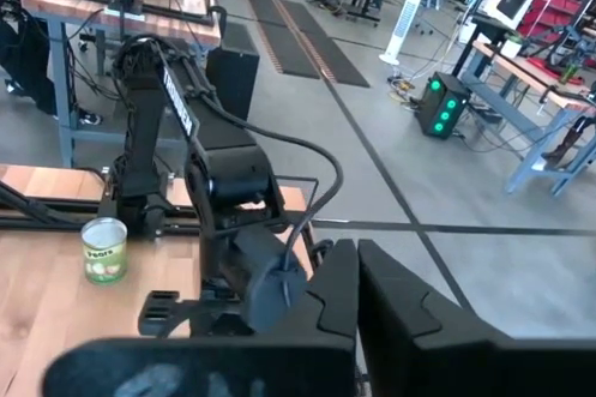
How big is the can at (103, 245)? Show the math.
True size ~ 11.6 cm
Endpoints: (103, 217), (103, 283)
Size in the image = 283 - 217 = 66 px
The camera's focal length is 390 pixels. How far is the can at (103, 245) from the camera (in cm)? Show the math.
Depth = focal length * true size / size in the image = 390 * 11.6 / 66 = 68.5 cm
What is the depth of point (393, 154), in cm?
337.6
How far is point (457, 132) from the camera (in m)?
4.15
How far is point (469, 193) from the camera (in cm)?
317.4
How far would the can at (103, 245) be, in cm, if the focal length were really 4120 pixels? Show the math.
Depth = focal length * true size / size in the image = 4120 * 11.6 / 66 = 724.1 cm
